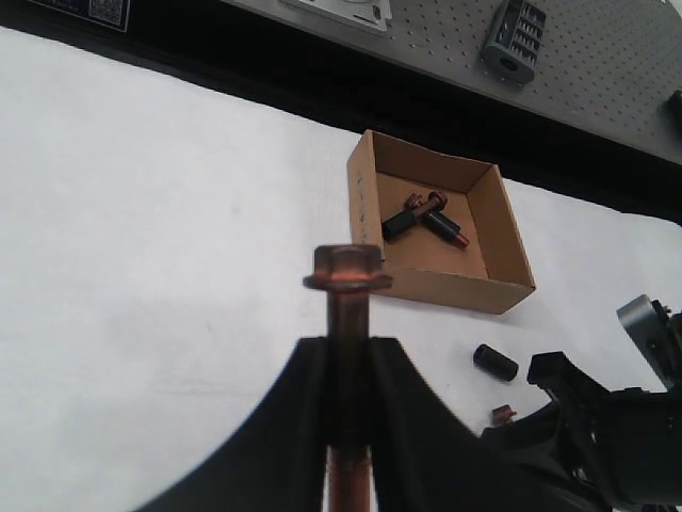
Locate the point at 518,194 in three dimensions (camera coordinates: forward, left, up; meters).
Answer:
(0.605, -0.202, 0.045)

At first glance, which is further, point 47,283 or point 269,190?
point 269,190

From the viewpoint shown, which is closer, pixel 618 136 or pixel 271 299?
pixel 271 299

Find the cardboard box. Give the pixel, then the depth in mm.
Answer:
(442,288), 438 mm

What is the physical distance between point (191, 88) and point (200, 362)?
0.267 metres

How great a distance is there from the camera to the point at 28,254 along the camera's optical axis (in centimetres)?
34.9

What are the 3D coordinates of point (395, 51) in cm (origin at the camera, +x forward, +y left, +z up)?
(56.4, -5.8, 19.4)

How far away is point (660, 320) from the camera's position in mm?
284

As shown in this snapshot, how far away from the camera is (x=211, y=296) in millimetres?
383

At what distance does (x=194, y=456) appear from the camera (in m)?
0.319

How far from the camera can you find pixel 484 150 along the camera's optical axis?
0.651 metres

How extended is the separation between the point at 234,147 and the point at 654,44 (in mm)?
794

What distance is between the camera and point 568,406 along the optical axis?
0.285 m

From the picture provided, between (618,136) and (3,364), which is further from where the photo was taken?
(618,136)

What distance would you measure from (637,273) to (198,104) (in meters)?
0.513

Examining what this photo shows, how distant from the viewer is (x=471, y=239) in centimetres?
52.4

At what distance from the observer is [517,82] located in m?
0.633

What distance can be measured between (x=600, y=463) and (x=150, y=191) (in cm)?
35.2
